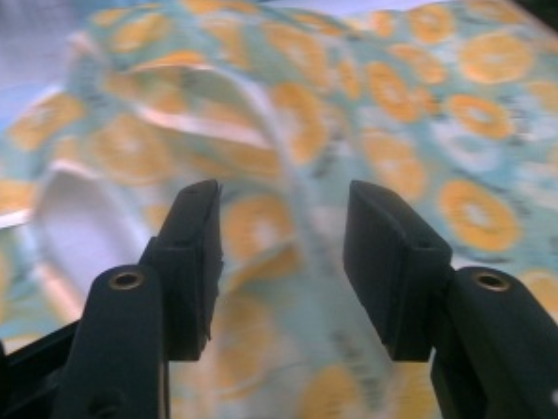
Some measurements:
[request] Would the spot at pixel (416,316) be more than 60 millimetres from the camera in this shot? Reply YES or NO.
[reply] YES
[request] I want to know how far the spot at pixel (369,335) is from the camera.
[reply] The depth is 197 millimetres.
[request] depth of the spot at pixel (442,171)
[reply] About 258 millimetres.
